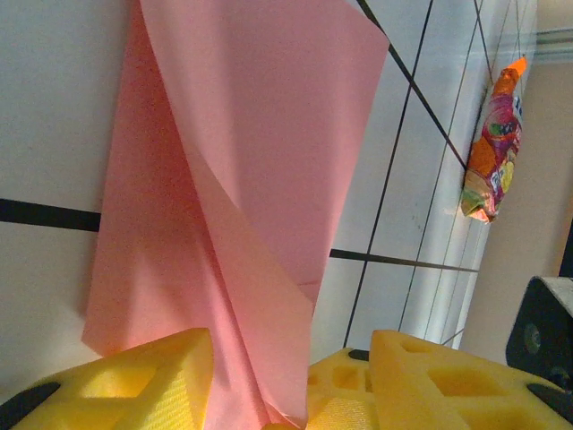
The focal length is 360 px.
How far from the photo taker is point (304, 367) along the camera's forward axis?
118 millimetres

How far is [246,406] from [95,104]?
11.2 centimetres

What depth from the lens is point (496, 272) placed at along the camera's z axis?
62.8 centimetres

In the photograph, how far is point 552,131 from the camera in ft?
2.020

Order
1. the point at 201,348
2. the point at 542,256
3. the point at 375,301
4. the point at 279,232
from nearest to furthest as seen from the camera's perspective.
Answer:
the point at 201,348 < the point at 279,232 < the point at 375,301 < the point at 542,256

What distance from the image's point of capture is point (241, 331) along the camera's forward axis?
0.116m

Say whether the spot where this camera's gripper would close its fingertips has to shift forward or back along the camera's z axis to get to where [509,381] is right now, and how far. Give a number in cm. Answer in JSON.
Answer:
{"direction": "back", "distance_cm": 2.9}

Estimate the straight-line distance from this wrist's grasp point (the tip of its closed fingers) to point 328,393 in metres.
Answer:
0.054

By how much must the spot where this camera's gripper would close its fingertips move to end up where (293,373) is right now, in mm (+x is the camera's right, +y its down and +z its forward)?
(1, 19, 26)

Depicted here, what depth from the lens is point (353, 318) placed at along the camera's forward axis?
0.197m

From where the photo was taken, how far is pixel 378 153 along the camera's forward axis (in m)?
0.178

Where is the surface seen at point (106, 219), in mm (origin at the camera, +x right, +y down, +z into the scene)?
(-38, 0, 76)

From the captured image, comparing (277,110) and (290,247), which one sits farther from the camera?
(290,247)

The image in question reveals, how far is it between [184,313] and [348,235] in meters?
0.095

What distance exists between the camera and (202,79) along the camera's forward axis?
0.289ft

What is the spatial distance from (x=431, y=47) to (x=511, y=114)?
18.3 centimetres

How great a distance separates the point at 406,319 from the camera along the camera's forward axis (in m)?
0.287

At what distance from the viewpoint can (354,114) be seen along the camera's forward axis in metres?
0.151

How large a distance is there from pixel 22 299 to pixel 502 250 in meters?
0.714

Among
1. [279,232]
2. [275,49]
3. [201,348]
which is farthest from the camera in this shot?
[279,232]

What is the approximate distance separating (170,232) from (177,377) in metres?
0.036

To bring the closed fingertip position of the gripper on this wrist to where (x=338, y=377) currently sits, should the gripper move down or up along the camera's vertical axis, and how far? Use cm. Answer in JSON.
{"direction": "down", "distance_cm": 3.2}

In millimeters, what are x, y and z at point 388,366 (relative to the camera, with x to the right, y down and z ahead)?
(23, 34, 79)

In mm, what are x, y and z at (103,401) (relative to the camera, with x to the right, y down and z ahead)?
(-30, 31, 59)

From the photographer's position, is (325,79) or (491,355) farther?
(491,355)

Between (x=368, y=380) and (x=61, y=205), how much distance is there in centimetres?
12.8

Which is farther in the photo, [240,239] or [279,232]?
[279,232]
